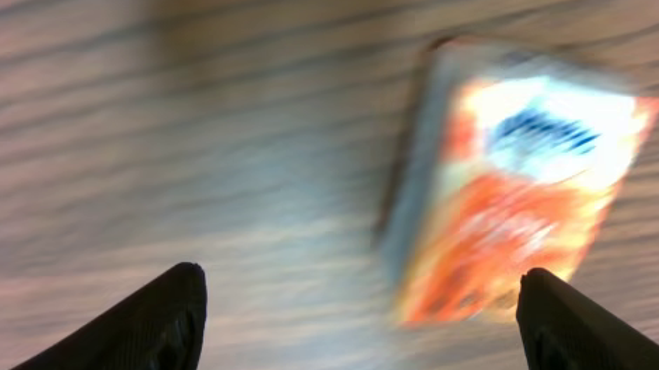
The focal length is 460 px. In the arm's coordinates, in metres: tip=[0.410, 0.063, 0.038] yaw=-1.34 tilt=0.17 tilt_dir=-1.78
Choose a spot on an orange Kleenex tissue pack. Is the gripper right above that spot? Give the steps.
Orange Kleenex tissue pack: at (533, 125)
Where the gripper would land: (344, 175)
Offset right in the picture ≈ 0.054 m
Offset up in the picture ≈ 0.013 m
Picture right, in the arm's axes = (cos(yaw), sin(yaw)) = (cos(-1.34), sin(-1.34)) = (0.229, -0.973)
Picture up, in the arm's axes = (-sin(yaw), cos(yaw)) = (0.973, 0.229)
Move = offset right × picture right + offset up × picture up = 0.054 × (0.229, -0.973) + 0.013 × (0.973, 0.229) = (0.025, -0.050) m
Goal = tip + move = (0.410, 0.063) + (0.025, -0.050) = (0.435, 0.013) m
Distance to move = √(0.025² + (-0.050)²) = 0.056 m
Lined up (within 0.02 m)? 0.056 ≥ 0.02, so no
